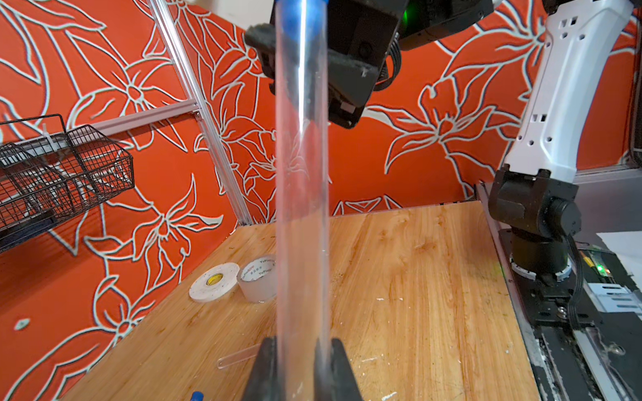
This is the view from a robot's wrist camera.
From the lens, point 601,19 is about 31 cm away.
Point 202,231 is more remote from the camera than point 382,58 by 70 cm.
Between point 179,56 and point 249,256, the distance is 58 cm.
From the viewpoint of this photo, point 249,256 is 73 cm away.
